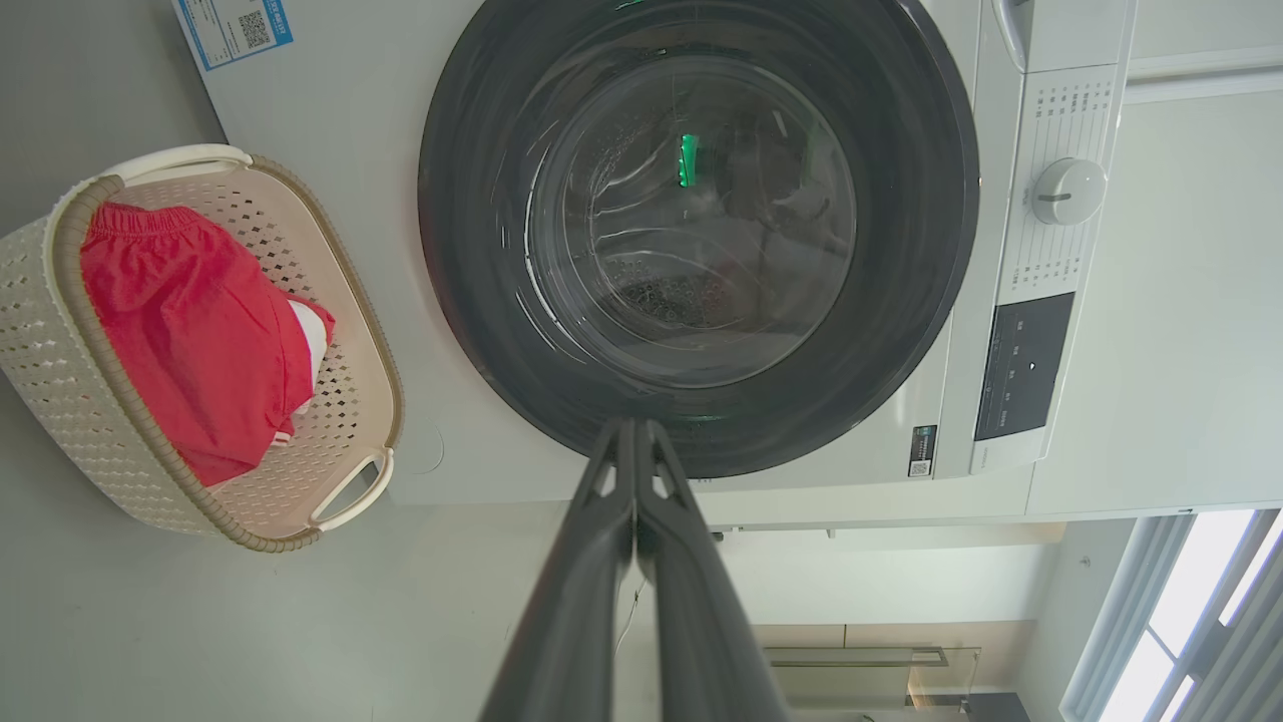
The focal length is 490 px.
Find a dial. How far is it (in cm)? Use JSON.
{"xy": [1067, 191], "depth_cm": 36.0}
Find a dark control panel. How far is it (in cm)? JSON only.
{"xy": [1022, 365], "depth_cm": 44.0}
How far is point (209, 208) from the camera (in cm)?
35.4
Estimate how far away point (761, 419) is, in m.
0.483
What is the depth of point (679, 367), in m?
0.519
